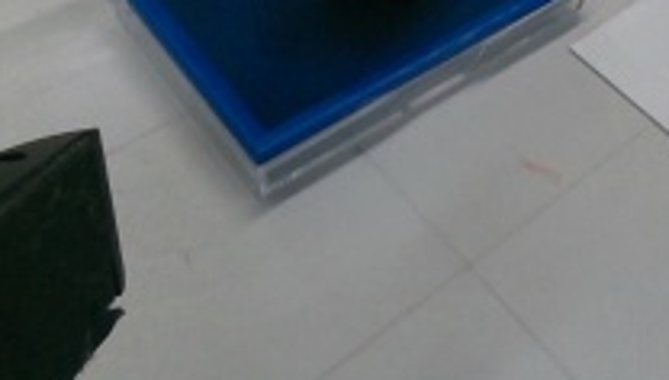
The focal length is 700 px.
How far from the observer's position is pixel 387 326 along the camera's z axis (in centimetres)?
18.7

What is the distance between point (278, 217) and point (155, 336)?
0.152ft

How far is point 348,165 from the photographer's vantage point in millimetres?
213

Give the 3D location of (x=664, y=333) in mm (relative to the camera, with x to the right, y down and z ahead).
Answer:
(92, 40, 184)

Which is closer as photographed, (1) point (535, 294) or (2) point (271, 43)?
(1) point (535, 294)

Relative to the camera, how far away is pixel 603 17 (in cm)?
24.6

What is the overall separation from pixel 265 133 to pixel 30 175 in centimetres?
12.5

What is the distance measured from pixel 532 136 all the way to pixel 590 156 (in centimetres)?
1.9

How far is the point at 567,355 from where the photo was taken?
0.181m

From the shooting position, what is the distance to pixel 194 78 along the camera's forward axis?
21.2 centimetres

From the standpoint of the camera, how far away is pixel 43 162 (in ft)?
0.264

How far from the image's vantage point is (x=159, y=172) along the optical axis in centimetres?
21.2

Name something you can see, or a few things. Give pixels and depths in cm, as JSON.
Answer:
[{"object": "blue tray", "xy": [265, 75], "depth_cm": 21.3}]

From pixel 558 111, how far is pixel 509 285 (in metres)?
0.066

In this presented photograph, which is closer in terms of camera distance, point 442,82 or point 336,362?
point 336,362

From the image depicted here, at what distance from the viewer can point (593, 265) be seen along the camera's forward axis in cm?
19.5

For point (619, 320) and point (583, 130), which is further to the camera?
point (583, 130)

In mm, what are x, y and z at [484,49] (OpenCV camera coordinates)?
(49, -45, 224)
